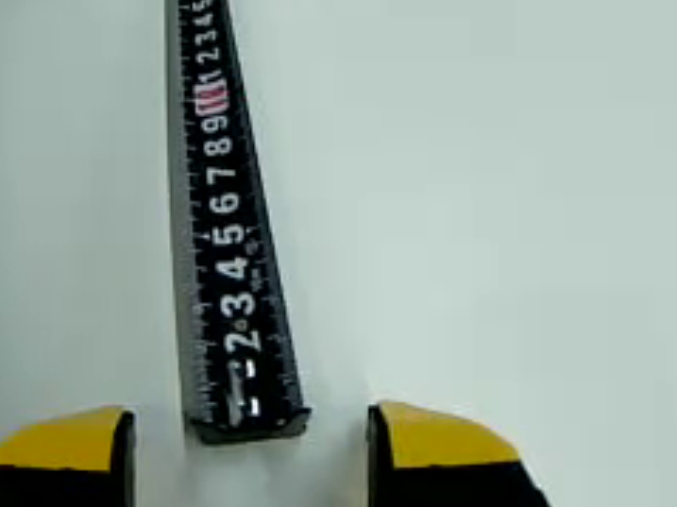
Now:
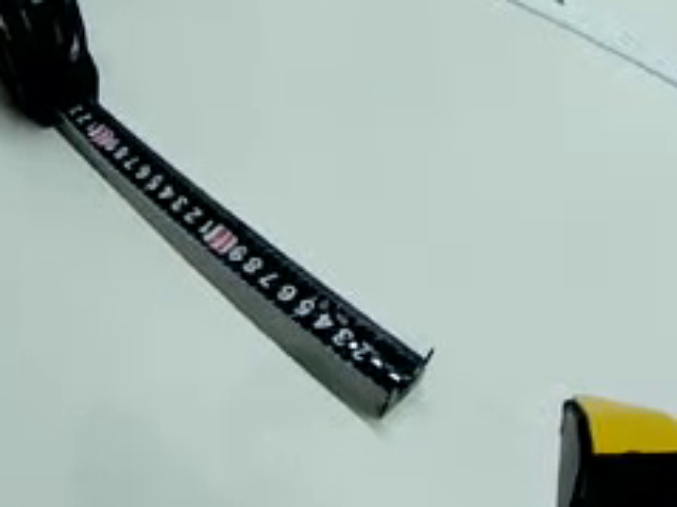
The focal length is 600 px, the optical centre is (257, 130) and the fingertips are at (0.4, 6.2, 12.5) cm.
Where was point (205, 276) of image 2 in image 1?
[167, 138]
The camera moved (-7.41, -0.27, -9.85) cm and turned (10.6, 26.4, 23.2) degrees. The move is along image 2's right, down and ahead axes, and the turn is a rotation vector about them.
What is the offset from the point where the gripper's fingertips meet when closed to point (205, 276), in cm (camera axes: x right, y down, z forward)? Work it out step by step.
In image 1: (167, 138)
Lens distortion: small
Without the rotation = (167, 138) rotated by (-10.6, -26.4, -23.2) degrees = (-121, 371)
Disparity in x = -121 - 205 = -326 px
Pixels from centre = -121 - 257 = -378 px
Depth = (focal length * move right - pixels from centre * move ahead) / disparity = (600 * (-7.41) - (-378) * (-9.85)) / (-326) = (-4446 - 3723.3) / (-326) = -8169.3 / (-326) = 25.1 cm
Right of the camera = (x - centre x) * depth / focal length = (205 - 257) * 25.1 / 600 = -2.2 cm
Down from the camera = (y - centre y) * depth / focal length = (276 - 130) * 25.1 / 600 = 6.1 cm
From the fingertips = (right, down, depth) - fingertips = (-2.2, 6.1, 25.1) - (0.4, 6.2, 12.5) = (-2.6, -0.1, 12.6) cm
Between the fingers? no
